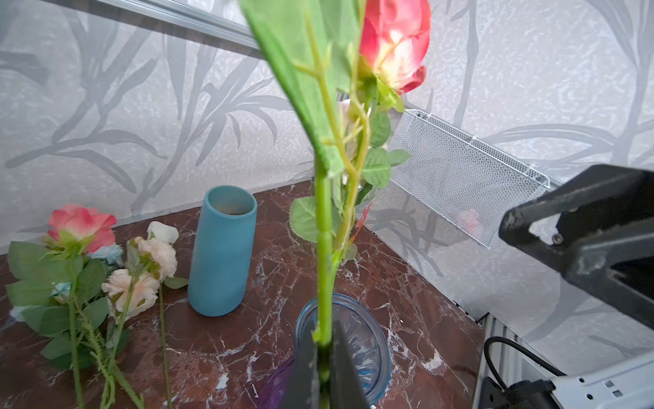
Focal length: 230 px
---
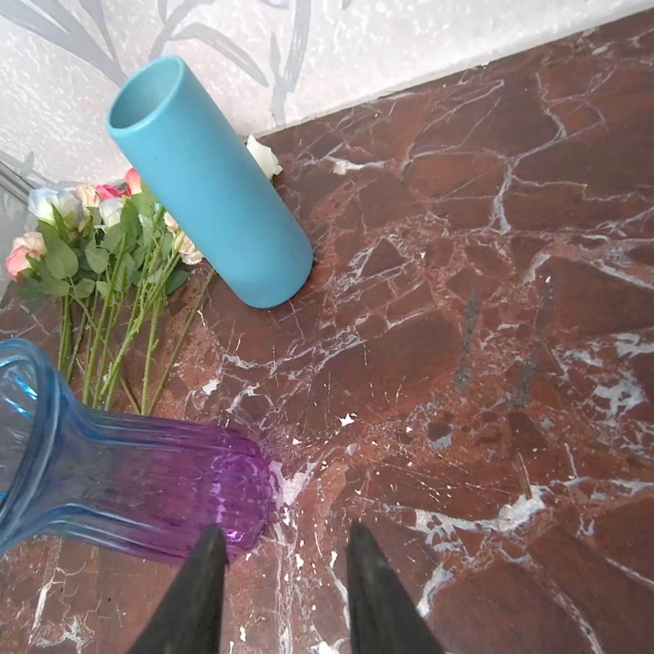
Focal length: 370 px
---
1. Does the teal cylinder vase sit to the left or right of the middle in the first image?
left
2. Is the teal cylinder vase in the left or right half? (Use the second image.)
left
